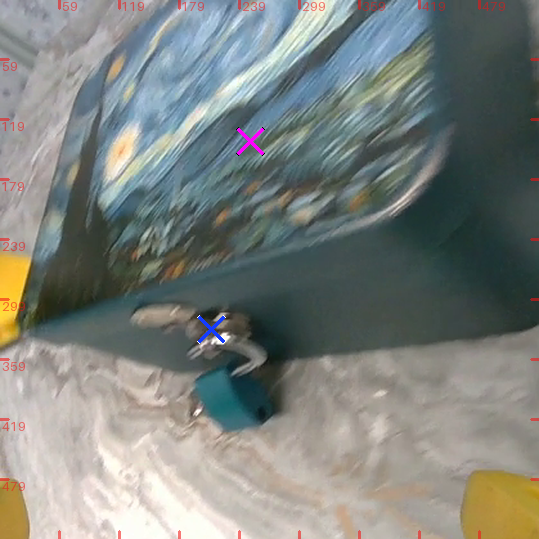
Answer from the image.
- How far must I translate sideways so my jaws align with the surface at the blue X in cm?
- left 0.9cm
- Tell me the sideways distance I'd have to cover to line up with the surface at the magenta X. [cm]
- right 0.2cm
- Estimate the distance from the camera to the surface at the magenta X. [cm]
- 11.9cm
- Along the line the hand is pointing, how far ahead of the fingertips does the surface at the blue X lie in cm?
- 6.1cm
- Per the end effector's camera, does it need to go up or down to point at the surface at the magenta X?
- up
